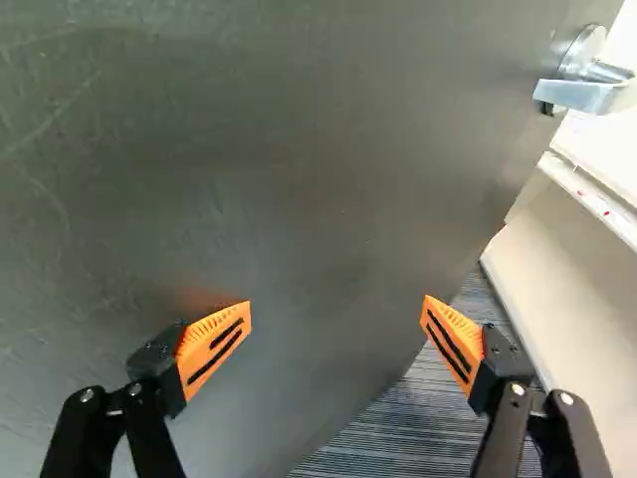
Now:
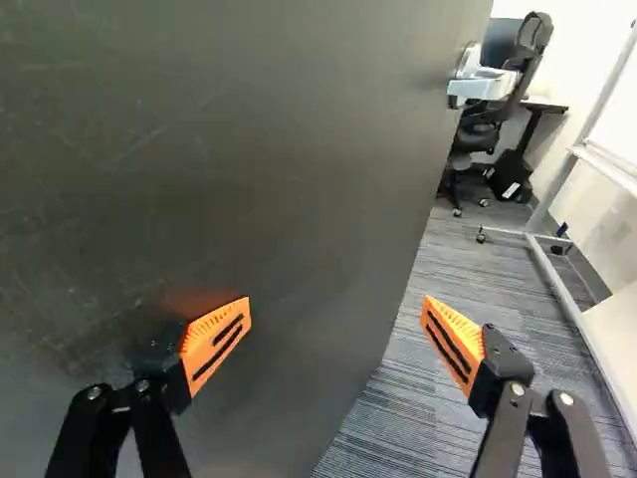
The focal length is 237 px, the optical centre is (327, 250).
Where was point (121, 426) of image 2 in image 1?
on the gripper
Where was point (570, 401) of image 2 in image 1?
on the gripper
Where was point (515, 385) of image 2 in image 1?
on the gripper
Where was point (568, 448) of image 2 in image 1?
on the gripper
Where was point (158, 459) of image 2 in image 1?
on the gripper
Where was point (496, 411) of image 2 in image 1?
on the gripper
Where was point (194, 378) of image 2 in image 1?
on the gripper
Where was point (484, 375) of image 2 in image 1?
on the gripper
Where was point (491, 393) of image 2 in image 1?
on the gripper
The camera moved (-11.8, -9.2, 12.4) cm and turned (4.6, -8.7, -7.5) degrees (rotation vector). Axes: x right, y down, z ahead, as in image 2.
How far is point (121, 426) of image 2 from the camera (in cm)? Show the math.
Match in image 1: it moves with the camera, so can't triangulate
Depth by eye ≈ 10.3 cm
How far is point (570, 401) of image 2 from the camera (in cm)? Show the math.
Match in image 1: it moves with the camera, so can't triangulate
Depth by eye ≈ 9.6 cm
